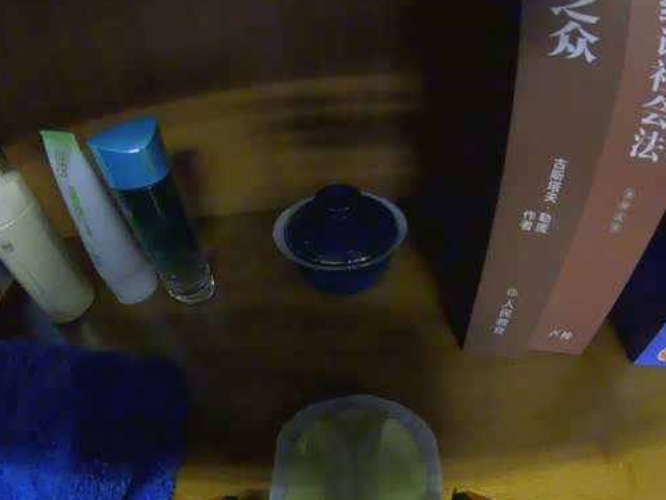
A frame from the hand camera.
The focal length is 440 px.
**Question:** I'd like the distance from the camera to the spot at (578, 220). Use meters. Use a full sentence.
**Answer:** From the viewpoint of this photo, the spot at (578, 220) is 0.152 m away.

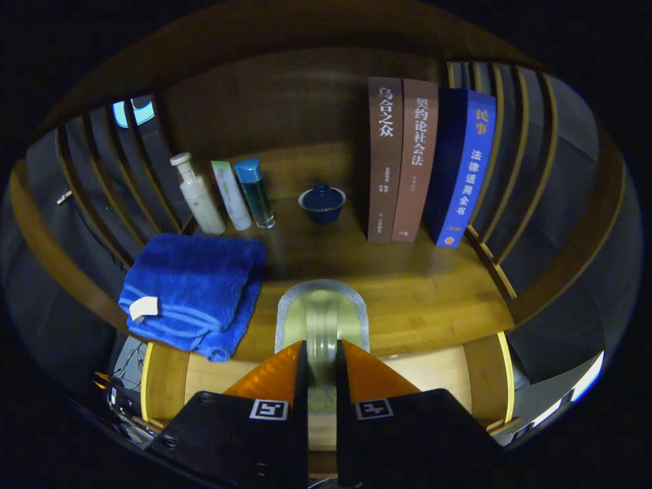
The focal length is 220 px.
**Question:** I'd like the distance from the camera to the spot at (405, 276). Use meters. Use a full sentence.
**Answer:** From the viewpoint of this photo, the spot at (405, 276) is 0.274 m away.

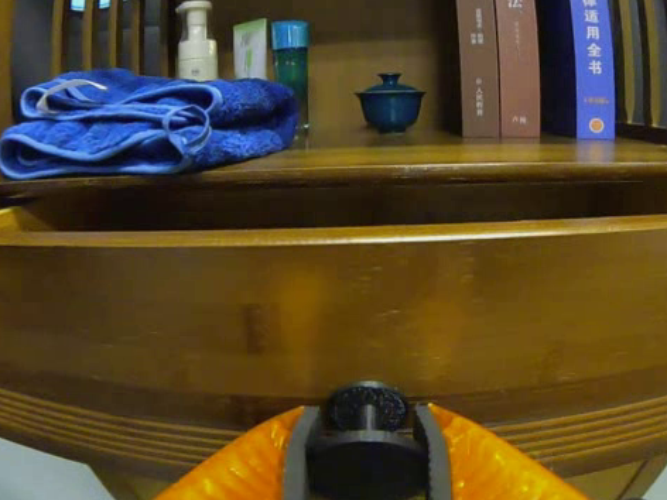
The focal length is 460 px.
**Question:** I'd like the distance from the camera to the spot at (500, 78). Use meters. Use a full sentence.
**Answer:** From the viewpoint of this photo, the spot at (500, 78) is 0.365 m away.

